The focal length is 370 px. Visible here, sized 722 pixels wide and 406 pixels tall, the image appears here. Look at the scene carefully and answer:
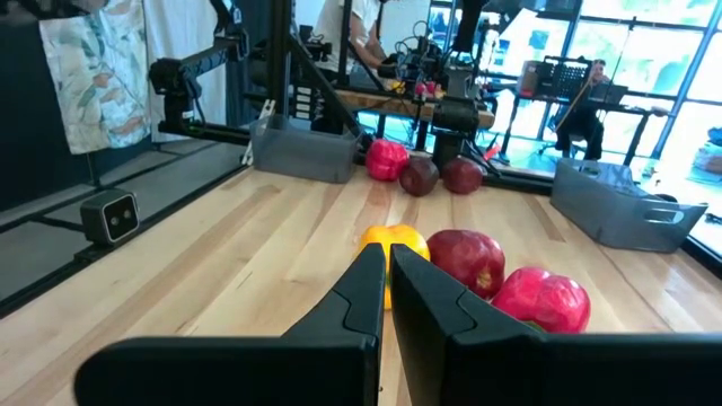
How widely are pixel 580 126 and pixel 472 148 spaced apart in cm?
309.5

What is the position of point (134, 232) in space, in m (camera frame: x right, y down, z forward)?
(-0.255, 0.035, 0.419)

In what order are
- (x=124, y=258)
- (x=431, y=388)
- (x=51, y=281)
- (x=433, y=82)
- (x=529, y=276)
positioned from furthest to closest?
(x=433, y=82)
(x=124, y=258)
(x=51, y=281)
(x=529, y=276)
(x=431, y=388)

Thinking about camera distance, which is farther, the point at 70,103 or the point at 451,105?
the point at 70,103

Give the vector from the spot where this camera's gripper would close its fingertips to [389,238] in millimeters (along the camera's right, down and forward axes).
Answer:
(19, 15, 233)

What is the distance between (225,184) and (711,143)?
4.585m

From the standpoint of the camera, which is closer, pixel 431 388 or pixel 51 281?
pixel 431 388

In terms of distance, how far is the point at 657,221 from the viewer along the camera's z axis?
51.4 centimetres

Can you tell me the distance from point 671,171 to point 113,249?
468.3 cm

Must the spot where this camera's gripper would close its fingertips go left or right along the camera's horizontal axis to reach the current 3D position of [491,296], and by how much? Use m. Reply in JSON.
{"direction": "right", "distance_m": 0.118}

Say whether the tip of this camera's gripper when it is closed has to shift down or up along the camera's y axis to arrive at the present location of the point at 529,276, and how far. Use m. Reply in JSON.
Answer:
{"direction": "down", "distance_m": 0.044}

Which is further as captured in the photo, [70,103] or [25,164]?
[70,103]

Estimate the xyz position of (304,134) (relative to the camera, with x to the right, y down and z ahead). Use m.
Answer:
(-0.091, -0.116, 0.628)

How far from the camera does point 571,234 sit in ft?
1.867

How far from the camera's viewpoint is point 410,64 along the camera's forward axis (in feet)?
6.001

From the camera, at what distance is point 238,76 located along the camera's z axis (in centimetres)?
357.1

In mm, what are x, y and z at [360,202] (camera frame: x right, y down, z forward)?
(5, 0, 594)

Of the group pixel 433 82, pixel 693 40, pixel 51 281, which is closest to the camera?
pixel 51 281

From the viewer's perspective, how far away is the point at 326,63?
217.9 centimetres

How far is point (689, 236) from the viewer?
0.568 m

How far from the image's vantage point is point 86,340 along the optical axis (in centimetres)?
28.3

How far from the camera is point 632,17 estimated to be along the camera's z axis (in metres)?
3.393

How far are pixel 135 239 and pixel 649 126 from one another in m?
4.538

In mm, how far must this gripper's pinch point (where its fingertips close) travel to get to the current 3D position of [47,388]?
278

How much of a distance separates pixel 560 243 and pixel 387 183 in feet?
0.986

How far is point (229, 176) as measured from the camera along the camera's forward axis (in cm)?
63.0

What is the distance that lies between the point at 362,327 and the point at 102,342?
312 millimetres
